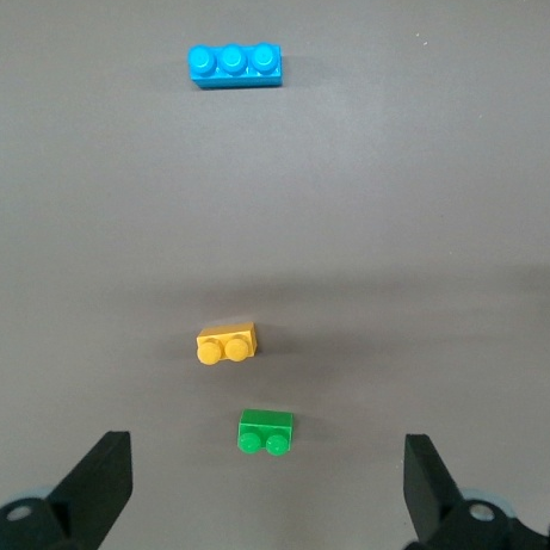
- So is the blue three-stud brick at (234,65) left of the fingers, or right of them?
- My answer: left.
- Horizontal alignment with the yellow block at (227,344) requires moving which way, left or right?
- Left, as far as I can tell.
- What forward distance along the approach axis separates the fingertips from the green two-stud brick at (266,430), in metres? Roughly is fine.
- Something like 0.36m.
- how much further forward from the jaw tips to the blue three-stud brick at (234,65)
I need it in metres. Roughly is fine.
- 0.31m forward.
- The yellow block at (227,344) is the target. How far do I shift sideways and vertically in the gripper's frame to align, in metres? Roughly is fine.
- The alignment correction needed for the yellow block at (227,344) in the end effector's frame is 0.07m to the left and 0.05m down.
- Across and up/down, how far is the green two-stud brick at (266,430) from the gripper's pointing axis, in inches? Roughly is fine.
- Move the gripper 1in to the left and 6in down.
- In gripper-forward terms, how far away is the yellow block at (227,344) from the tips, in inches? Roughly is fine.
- Still 14in.
